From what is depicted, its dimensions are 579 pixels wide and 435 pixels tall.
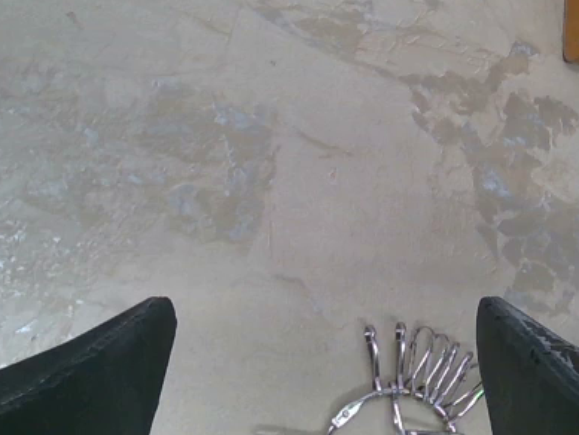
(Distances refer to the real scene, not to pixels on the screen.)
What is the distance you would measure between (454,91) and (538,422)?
0.293 meters

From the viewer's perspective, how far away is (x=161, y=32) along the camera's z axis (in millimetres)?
324

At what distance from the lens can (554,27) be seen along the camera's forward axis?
1.277ft

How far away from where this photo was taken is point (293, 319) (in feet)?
1.011

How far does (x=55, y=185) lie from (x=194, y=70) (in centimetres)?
9.3

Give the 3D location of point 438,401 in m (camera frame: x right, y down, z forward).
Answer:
(0.083, 0.103, 0.316)

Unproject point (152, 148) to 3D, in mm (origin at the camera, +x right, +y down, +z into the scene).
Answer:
(-70, -36, 310)

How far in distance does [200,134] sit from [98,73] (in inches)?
2.34

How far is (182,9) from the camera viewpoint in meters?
0.329

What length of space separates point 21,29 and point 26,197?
0.088 metres

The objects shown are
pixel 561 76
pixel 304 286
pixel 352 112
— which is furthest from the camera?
pixel 561 76

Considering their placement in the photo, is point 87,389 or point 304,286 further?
point 304,286

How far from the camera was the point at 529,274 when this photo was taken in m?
0.345

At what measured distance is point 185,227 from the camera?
306 millimetres

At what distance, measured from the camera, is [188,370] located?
29.2cm

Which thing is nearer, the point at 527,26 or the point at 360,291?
the point at 360,291

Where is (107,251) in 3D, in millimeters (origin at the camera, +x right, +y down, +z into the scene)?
(-88, 16, 295)

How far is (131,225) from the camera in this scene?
300mm

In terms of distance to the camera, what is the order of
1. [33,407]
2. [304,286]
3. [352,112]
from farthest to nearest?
[352,112] → [304,286] → [33,407]

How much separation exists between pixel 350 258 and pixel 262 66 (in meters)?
0.120

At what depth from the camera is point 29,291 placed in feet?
0.931

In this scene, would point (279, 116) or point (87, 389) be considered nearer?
point (87, 389)

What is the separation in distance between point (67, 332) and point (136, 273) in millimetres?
41
